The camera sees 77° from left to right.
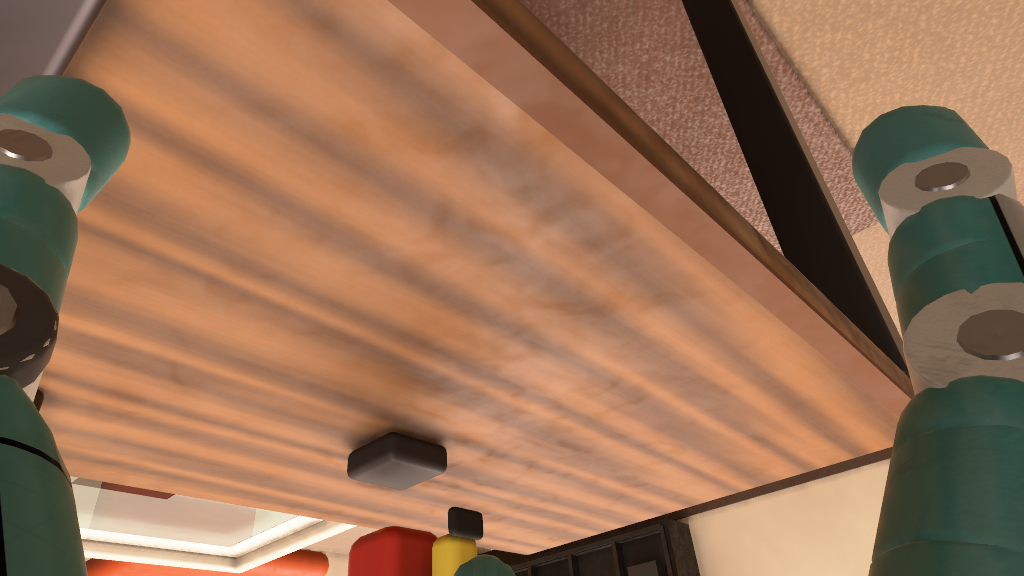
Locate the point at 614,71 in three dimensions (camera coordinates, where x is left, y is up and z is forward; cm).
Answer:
(-18.5, 39.1, 117.0)

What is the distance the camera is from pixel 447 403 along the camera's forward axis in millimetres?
441

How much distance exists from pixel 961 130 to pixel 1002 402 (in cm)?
5.8

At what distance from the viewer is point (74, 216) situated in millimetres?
89

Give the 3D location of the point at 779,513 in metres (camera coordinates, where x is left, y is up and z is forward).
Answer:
(-1.236, -1.042, 2.996)

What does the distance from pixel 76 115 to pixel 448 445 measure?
431 millimetres

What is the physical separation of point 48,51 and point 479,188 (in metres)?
0.150

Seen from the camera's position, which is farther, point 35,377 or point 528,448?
point 528,448

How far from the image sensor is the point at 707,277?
34.0 centimetres

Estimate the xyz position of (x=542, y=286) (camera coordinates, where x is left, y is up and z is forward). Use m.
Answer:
(-0.016, 0.001, 0.335)

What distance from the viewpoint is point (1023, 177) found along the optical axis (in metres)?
1.527

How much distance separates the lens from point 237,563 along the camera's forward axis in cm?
175.6

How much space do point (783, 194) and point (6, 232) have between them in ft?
2.393

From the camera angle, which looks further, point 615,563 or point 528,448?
point 615,563

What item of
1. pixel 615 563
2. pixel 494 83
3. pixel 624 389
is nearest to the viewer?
pixel 494 83

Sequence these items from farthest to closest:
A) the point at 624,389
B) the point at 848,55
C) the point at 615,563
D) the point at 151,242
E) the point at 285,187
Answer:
the point at 615,563
the point at 848,55
the point at 624,389
the point at 151,242
the point at 285,187

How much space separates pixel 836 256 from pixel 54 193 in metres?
0.670

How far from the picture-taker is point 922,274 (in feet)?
0.267

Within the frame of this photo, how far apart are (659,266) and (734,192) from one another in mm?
1230

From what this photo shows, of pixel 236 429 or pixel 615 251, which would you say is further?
pixel 236 429

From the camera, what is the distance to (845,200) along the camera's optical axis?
4.978ft

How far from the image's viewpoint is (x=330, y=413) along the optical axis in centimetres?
44.0

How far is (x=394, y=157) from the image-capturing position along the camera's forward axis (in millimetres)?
255
